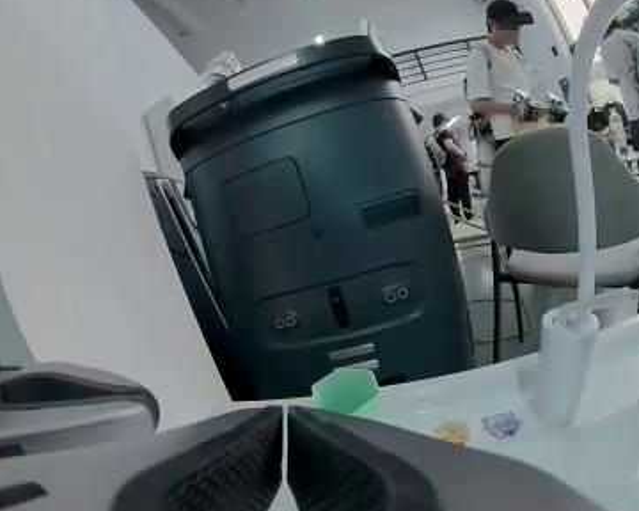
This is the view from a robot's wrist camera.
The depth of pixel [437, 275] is 52.6 centimeters.
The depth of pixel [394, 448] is 6.8 centimeters.
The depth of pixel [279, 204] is 49.7 centimeters.
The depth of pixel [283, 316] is 53.7 centimeters.
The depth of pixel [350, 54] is 40.5 centimeters.
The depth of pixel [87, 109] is 25.6 centimeters.
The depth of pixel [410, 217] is 50.4 centimeters.
